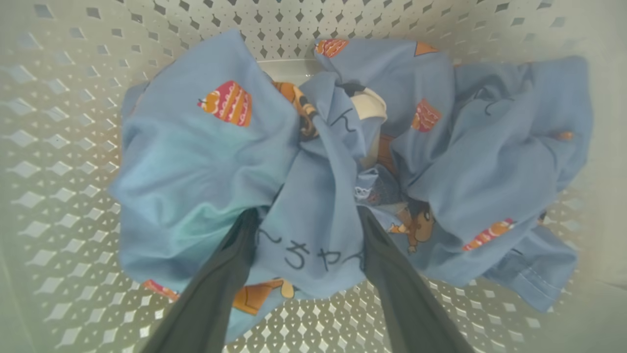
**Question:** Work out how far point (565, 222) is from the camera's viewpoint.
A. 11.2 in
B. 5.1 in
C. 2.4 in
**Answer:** B. 5.1 in

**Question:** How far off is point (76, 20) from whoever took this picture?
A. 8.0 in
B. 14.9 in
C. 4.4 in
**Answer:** C. 4.4 in

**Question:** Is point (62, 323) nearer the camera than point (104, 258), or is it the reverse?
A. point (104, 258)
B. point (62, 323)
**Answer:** B. point (62, 323)

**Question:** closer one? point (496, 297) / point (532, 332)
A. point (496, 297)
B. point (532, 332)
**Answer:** B. point (532, 332)

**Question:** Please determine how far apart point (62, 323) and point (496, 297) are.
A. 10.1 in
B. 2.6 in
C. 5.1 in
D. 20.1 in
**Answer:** A. 10.1 in

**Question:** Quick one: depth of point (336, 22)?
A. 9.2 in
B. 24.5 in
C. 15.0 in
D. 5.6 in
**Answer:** D. 5.6 in

